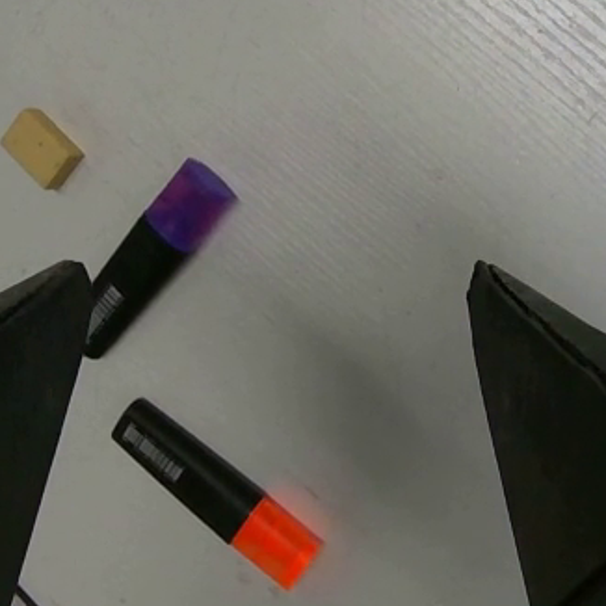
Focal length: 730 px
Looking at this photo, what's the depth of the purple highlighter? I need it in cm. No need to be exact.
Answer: Roughly 31cm.
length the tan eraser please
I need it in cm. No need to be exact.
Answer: Roughly 3cm.
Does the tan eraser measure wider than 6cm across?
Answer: No.
